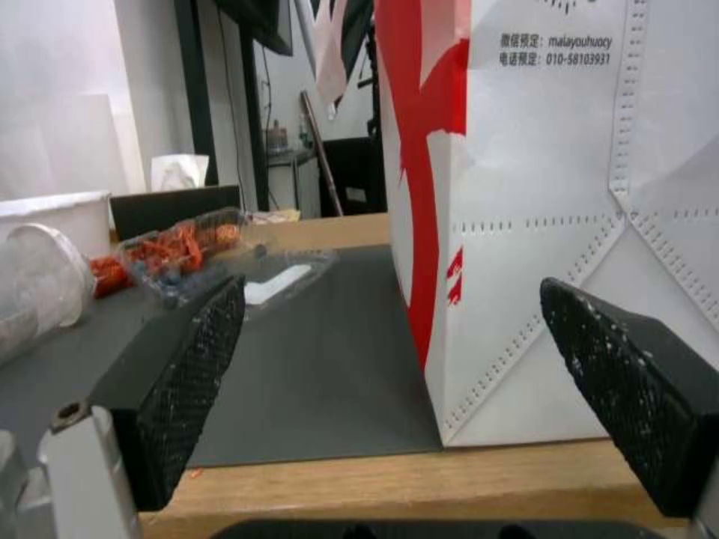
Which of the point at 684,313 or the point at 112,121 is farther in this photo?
the point at 112,121

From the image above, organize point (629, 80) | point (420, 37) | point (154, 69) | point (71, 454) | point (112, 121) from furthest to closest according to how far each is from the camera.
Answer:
1. point (154, 69)
2. point (112, 121)
3. point (420, 37)
4. point (629, 80)
5. point (71, 454)

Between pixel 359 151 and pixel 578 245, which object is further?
pixel 359 151

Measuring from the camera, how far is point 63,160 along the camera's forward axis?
2.504ft

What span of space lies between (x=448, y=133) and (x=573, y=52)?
2.38 inches

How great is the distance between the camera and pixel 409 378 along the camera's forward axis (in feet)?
0.871

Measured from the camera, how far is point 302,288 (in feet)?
1.474

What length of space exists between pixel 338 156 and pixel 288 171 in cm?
93.2

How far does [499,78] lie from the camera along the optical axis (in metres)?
0.161

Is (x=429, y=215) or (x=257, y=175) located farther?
(x=257, y=175)

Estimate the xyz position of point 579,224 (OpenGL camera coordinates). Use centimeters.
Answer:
(10.6, 1.5, -17.3)

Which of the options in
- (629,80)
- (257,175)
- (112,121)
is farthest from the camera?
(257,175)

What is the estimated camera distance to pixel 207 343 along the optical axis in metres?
0.098

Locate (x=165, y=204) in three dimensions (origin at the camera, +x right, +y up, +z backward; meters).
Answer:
(-0.388, 0.095, -0.720)

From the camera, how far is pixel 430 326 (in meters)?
0.212

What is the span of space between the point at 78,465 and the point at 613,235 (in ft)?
0.687

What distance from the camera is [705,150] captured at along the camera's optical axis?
6.55 inches

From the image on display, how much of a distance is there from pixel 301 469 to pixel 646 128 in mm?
215

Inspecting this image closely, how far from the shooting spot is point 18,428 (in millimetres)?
263

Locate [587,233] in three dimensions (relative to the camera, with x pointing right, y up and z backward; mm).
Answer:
(111, 12, -173)

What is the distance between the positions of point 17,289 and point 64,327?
8.1 centimetres

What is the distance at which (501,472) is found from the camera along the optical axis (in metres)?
0.180

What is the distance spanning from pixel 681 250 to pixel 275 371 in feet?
0.868
